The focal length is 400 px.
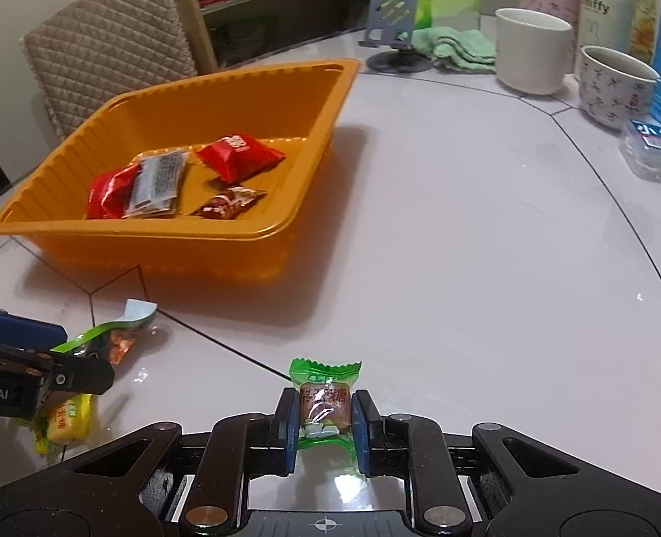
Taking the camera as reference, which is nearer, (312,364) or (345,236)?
(312,364)

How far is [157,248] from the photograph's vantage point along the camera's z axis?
23.7 centimetres

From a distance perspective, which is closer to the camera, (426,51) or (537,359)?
(537,359)

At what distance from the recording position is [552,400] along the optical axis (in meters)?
0.171

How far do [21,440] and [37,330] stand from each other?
83 mm

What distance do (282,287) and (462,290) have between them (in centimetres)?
10.6

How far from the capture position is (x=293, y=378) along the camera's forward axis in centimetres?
14.9

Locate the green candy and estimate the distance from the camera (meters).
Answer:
(325, 404), 0.135 meters

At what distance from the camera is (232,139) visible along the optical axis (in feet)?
1.009

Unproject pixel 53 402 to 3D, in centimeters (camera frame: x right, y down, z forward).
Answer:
(-16.6, 7.7, 19.2)

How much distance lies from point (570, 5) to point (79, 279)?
0.595 meters

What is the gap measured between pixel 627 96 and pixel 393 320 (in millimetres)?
318

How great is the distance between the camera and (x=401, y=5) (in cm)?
40.2

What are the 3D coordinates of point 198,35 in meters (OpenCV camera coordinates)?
(-0.320, -0.583, 0.847)

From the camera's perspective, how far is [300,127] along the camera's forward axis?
34.6 centimetres

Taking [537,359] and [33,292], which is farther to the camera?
[33,292]

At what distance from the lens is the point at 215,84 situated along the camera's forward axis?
33.8 cm

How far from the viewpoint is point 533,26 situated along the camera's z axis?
12.16 inches
